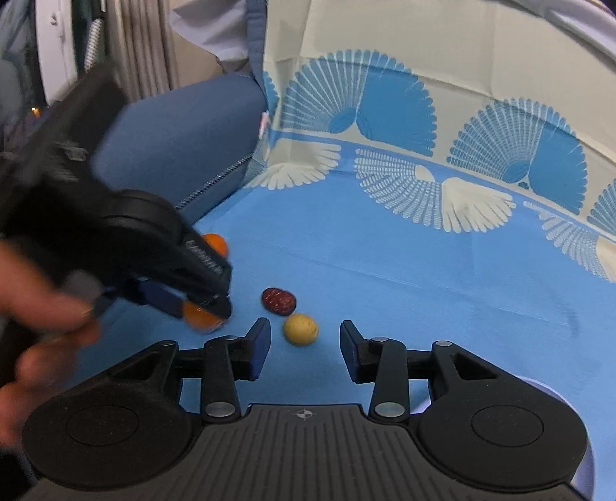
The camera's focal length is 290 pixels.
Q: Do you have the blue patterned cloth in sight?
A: Yes.
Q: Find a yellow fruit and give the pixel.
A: x=300, y=329
